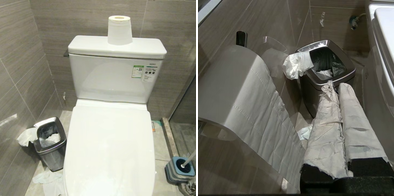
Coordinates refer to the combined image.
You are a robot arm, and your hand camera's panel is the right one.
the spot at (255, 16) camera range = 40 centimeters
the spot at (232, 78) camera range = 21 centimeters
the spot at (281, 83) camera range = 63 centimeters
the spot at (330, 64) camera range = 76 centimeters
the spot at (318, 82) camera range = 61 centimeters
